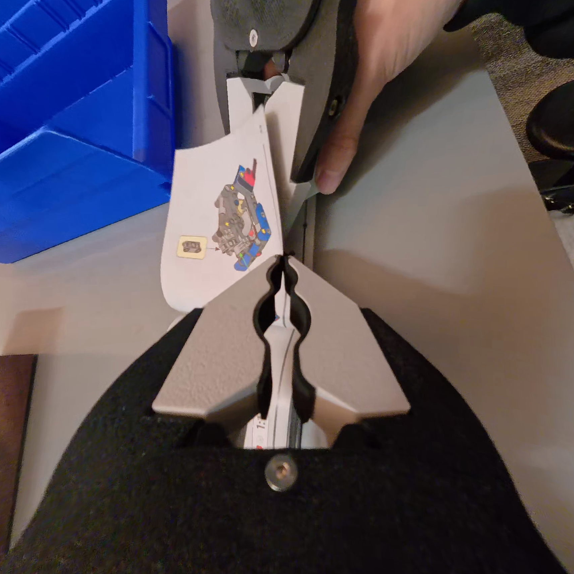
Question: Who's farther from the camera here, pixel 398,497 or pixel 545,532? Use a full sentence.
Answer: Given pixel 398,497 and pixel 545,532, the farther one from the lens is pixel 545,532.

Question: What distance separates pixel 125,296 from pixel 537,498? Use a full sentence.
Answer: Taking depth into account, pixel 125,296 and pixel 537,498 are 30.3 centimetres apart.

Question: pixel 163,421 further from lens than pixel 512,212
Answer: No

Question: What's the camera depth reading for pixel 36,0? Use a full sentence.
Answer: The camera is separated from pixel 36,0 by 24.1 centimetres.

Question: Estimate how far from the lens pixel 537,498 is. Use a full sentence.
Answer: In camera coordinates, pixel 537,498 has a depth of 12.5 centimetres.

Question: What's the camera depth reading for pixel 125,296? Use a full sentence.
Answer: Pixel 125,296 has a depth from the camera of 24.5 centimetres.

